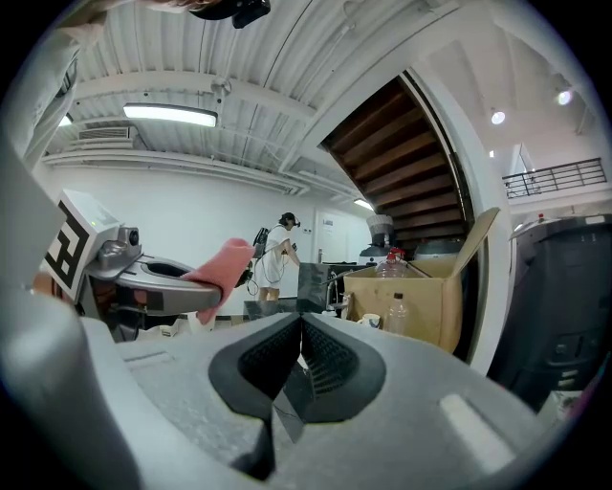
What is the depth value of the spot at pixel 181,197? Roughly is fine.
Answer:
It's about 2.0 metres away.
Estimate how far from the lens the spot at pixel 286,169 is. Roughly is fine.
Answer:
Looks like 2.3 metres.
Next: the spot at pixel 408,190 or the spot at pixel 343,289, which is closer to the camera?
Answer:
I'd say the spot at pixel 343,289.
Report the depth value at the spot at pixel 301,190. Roughly is fine.
Answer:
Around 2.9 metres.
how far away is the spot at pixel 211,140 from the camera in this shot
Roughly is fine.
Answer:
It's 1.8 metres away.
